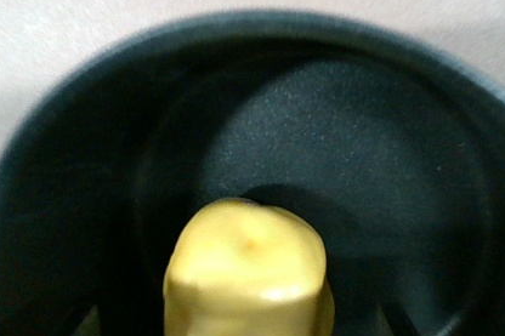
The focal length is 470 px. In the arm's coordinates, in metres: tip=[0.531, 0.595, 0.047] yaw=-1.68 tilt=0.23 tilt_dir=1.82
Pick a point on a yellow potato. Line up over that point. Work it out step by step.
Yellow potato: at (249, 328)
Going straight down, the gripper lands at: (239, 312)
Gap right in the picture ≈ 0.008 m
Gap up in the picture ≈ 0.004 m
Picture right, in the arm's axes = (cos(yaw), sin(yaw)) = (cos(-1.68), sin(-1.68)) = (-0.109, -0.994)
Picture up, in the arm's axes = (-sin(yaw), cos(yaw)) = (0.994, -0.109)
Move = gap right × picture right + gap up × picture up = 0.008 × (-0.109, -0.994) + 0.004 × (0.994, -0.109) = (0.003, -0.008) m
Target = tip + move = (0.531, 0.595) + (0.003, -0.008) = (0.534, 0.587) m
Distance to move = √(0.003² + (-0.008)²) = 0.009 m
Lined up before moving (within 0.02 m)? 0.009 < 0.02, so yes
